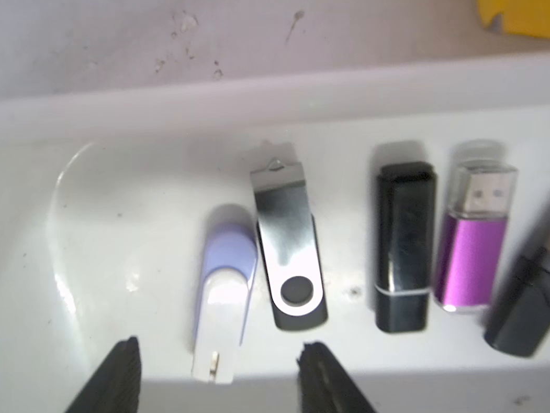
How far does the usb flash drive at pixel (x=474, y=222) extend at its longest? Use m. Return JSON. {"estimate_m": 0.049}
